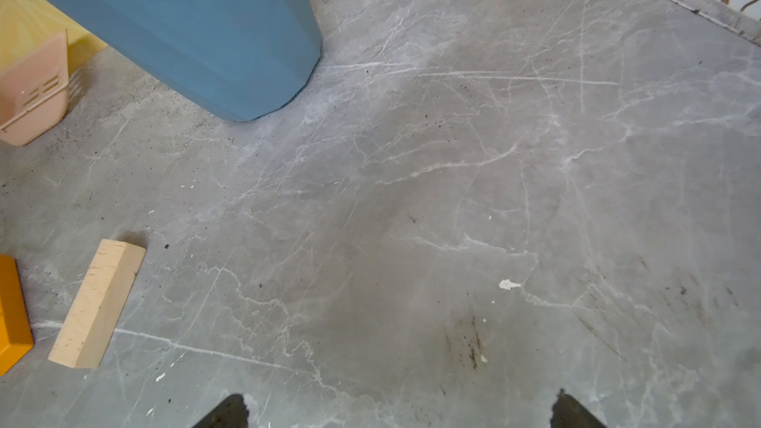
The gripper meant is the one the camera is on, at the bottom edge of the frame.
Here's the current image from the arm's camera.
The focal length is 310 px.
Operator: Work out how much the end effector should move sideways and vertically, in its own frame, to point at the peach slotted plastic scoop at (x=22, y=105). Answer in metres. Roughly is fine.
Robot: left by 0.35 m, up by 0.06 m
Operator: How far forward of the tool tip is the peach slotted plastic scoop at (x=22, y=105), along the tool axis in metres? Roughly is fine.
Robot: 0.25 m
